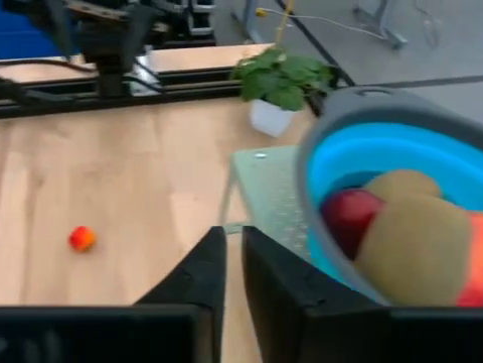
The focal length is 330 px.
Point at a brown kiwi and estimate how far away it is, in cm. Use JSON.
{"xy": [412, 261], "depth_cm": 16.3}
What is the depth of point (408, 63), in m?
2.372
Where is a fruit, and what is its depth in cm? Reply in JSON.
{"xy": [83, 236], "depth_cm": 39.9}
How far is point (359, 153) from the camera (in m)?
0.272
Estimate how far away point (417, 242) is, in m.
0.166
